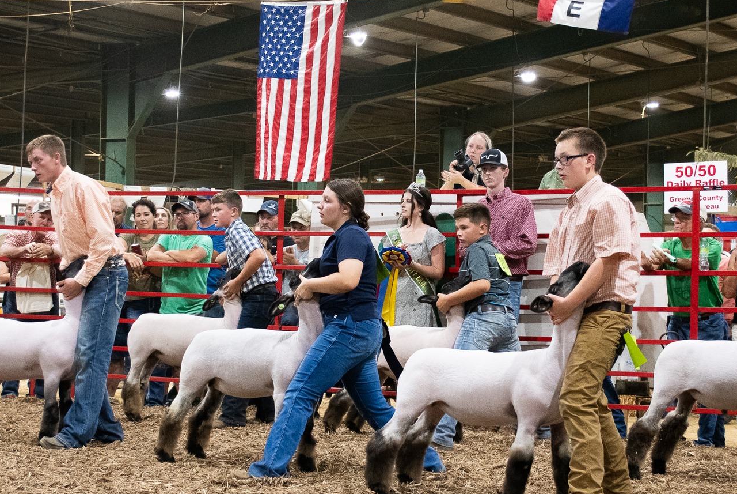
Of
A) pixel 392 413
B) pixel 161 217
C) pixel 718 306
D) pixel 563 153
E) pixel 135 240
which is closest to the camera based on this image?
pixel 563 153

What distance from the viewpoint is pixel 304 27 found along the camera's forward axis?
11.4 metres

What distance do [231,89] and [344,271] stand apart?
1675 cm

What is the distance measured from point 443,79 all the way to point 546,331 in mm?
11285

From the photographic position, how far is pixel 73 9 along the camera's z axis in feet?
52.0

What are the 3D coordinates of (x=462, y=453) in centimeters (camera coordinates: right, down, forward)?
(65, 142, 678)

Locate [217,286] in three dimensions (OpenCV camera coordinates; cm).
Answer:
(-138, 36, 913)

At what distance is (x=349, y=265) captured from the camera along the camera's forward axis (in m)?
5.46

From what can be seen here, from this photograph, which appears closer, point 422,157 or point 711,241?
point 711,241

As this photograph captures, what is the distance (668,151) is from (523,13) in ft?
34.2

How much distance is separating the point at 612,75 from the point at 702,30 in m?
3.51

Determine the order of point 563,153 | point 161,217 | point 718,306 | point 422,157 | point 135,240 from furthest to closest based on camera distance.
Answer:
point 422,157, point 135,240, point 161,217, point 718,306, point 563,153

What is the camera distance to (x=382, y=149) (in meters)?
26.3

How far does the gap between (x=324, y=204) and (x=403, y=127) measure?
18.9m

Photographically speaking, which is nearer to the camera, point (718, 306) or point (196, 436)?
point (196, 436)

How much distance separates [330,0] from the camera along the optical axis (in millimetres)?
11258

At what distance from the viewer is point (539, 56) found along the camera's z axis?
1681cm

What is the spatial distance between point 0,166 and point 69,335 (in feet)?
38.8

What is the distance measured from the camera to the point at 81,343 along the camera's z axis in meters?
6.60

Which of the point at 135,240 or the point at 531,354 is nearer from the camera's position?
the point at 531,354

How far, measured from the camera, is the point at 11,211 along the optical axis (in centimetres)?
1717

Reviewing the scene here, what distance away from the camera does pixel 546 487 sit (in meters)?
5.51

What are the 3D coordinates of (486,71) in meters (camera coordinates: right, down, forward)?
(2.11, -3.12, 17.78)
